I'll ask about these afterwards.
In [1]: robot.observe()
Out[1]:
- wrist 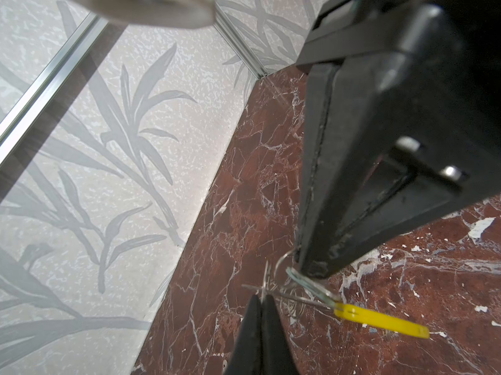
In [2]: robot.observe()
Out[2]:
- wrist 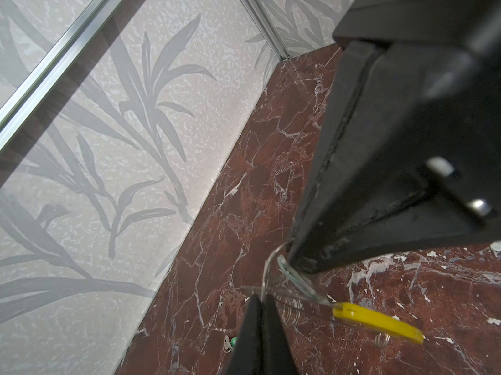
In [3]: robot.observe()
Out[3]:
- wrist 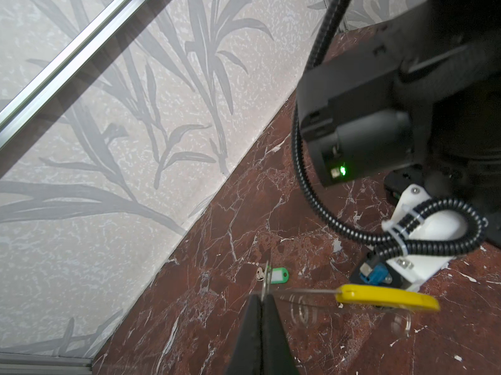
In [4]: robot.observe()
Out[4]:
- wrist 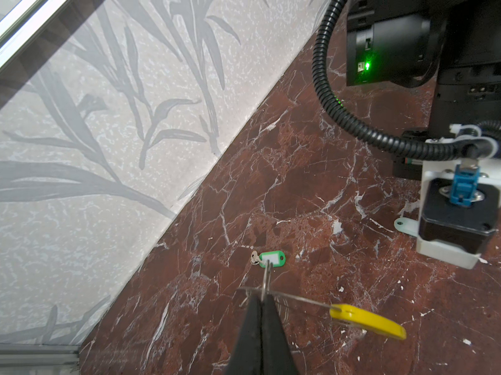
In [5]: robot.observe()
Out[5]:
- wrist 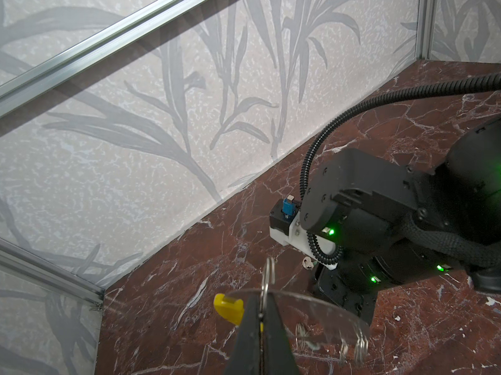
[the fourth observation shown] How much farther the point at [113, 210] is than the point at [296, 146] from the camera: 8.8 centimeters.
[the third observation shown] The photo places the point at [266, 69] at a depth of 62.6 centimeters.
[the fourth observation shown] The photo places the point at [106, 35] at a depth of 41.3 centimeters.
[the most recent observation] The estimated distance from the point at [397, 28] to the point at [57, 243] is 105.7 centimeters.
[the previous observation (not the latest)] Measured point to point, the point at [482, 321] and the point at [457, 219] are 14.8 centimeters apart.
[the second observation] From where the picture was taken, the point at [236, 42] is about 64.0 centimeters away.
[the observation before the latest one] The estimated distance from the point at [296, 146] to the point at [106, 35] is 41.0 centimeters.
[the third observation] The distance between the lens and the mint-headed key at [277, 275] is 34.6 centimeters.
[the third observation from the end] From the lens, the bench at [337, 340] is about 25.6 centimeters away.
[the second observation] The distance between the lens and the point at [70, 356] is 50.0 centimeters.
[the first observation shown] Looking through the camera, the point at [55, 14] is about 44.1 centimeters away.
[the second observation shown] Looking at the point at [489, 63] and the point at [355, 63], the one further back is the point at [355, 63].
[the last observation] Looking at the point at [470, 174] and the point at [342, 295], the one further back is the point at [342, 295].
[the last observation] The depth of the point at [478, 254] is 11.4 centimeters.
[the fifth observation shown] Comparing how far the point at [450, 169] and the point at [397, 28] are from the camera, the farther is the point at [397, 28].
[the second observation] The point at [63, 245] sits 46.9 centimeters from the camera.
